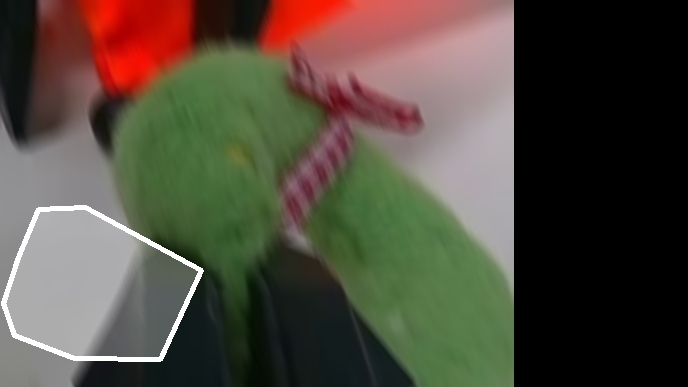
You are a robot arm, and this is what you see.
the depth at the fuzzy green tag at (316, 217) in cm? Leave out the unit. 10.9
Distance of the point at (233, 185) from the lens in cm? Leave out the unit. 8.9
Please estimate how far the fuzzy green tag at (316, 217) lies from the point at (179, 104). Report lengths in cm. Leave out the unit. 2.8
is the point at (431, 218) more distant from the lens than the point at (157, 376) yes
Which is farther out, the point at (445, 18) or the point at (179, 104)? point at (445, 18)
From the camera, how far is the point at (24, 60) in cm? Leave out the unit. 18.9
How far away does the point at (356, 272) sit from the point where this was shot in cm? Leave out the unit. 10.7
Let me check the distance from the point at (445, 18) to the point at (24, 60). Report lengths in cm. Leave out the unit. 18.6
